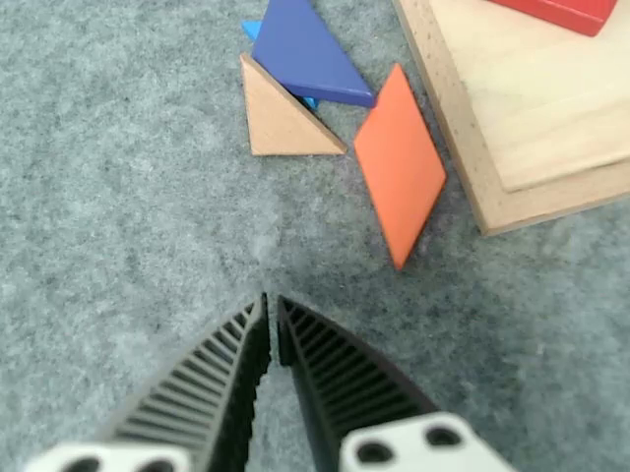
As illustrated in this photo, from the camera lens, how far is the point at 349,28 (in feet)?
0.542

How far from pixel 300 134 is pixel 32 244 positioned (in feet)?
0.330

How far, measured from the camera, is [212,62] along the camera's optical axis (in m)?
0.169

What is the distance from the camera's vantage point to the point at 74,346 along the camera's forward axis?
0.147 meters

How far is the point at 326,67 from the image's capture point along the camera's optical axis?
15.4cm

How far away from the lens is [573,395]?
12.6 centimetres

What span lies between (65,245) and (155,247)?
3.2cm

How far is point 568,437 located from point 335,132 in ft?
0.379

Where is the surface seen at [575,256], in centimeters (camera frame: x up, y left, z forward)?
(-0.7, -8.0, 13.2)

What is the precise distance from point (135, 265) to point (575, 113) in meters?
0.148

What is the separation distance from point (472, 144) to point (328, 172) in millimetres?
46

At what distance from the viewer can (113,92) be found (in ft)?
0.555

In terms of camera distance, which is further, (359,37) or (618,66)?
(359,37)

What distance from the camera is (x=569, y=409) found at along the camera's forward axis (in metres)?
0.125

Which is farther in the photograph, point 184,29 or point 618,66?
point 184,29

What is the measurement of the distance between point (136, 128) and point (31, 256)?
0.057 m

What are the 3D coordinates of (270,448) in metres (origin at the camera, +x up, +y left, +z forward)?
(-0.063, 0.010, 0.131)

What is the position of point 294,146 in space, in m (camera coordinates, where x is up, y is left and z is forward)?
(0.028, 0.003, 0.148)

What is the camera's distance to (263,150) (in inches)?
5.90

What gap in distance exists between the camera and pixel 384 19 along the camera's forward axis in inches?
6.48

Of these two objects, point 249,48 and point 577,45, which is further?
point 249,48
